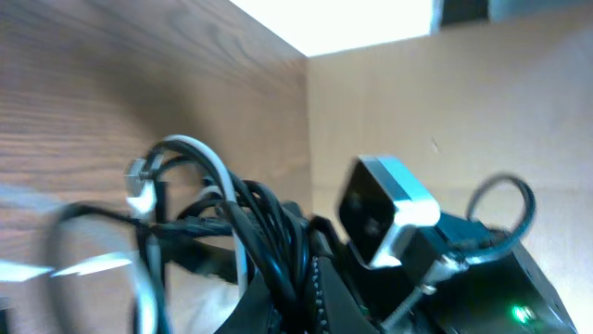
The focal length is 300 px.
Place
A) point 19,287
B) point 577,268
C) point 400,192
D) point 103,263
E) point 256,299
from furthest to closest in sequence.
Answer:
point 577,268
point 103,263
point 19,287
point 400,192
point 256,299

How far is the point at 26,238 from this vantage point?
0.884 feet

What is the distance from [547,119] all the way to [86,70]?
0.90m

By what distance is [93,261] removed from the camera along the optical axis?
0.32 meters

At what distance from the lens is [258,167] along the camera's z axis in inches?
26.16

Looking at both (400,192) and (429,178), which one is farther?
(429,178)

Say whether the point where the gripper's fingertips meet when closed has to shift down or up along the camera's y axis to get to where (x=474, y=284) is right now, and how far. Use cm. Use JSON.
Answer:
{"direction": "down", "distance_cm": 3.2}

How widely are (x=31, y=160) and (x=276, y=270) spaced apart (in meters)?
0.31

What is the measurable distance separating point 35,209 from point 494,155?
88.2cm

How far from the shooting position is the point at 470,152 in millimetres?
775

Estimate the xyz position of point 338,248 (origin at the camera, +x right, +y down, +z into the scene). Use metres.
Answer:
(0.025, 0.050, 0.185)

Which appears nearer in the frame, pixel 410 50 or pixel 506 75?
pixel 506 75

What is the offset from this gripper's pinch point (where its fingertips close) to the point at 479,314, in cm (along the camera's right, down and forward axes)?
(10.2, 4.9, 7.1)

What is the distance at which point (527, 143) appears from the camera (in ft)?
2.38

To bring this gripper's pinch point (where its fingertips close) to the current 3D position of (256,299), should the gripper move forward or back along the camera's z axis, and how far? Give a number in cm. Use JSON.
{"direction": "back", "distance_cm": 2.8}

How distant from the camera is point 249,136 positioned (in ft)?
2.06

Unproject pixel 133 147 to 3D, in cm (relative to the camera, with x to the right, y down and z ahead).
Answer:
(-20.5, -2.4, 37.3)

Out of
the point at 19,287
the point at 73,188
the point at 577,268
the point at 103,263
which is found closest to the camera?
the point at 19,287

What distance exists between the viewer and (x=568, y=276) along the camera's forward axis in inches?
28.39

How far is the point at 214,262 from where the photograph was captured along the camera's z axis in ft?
0.58

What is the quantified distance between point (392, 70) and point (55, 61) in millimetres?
754

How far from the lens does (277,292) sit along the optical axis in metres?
0.07

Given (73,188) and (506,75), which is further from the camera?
(506,75)

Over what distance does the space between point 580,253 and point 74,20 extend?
3.440ft

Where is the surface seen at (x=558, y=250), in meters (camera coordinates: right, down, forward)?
(0.630, 0.200, 0.722)

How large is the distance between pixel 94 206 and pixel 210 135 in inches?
8.75

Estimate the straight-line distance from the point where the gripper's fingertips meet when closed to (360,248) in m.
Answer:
0.07
